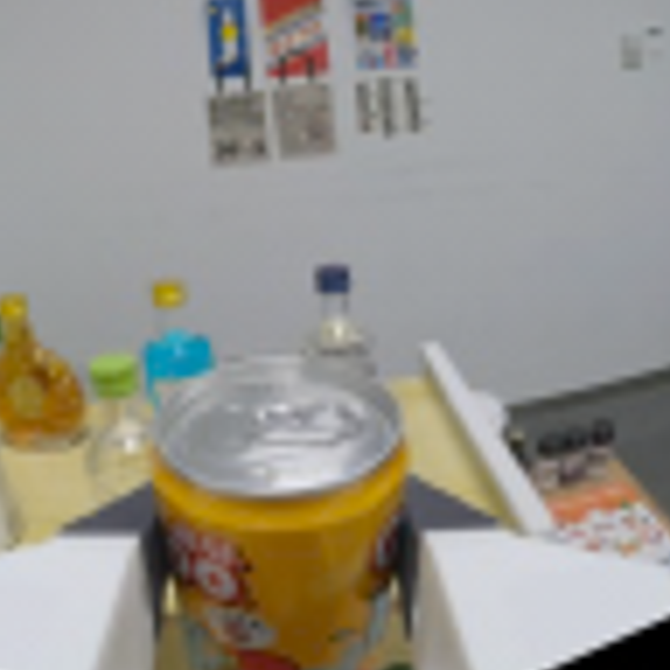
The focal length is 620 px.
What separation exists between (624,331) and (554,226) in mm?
579

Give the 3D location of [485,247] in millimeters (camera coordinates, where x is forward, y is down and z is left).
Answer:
(2109, -290, -535)

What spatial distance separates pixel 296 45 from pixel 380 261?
784 millimetres

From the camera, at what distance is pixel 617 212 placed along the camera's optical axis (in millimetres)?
2124

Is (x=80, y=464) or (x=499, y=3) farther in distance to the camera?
(x=499, y=3)

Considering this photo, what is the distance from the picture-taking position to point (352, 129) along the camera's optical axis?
1919 millimetres

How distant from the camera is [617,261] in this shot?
219.3 centimetres

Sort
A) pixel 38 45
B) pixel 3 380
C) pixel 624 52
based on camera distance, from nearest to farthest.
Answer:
pixel 3 380, pixel 38 45, pixel 624 52

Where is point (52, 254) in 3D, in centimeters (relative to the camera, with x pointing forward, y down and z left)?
(196.3, -24.8, 98.3)

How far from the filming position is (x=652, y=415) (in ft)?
7.271

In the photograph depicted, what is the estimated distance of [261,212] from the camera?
1986mm

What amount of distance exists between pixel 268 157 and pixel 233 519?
76.18 inches

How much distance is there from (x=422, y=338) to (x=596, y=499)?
4.864 ft

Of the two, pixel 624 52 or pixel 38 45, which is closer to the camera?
pixel 38 45

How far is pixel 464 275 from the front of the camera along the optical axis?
84.10 inches

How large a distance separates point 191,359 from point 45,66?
189.9 centimetres

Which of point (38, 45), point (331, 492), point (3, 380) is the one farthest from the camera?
point (38, 45)

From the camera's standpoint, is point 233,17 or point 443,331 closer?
point 233,17

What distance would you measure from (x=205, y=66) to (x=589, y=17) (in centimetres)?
139.8

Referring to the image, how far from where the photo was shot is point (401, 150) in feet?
6.428

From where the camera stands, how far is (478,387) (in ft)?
7.541

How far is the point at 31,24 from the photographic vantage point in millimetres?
1677

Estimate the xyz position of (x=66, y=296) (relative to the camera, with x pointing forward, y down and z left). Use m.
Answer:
(2.020, -0.104, 0.945)
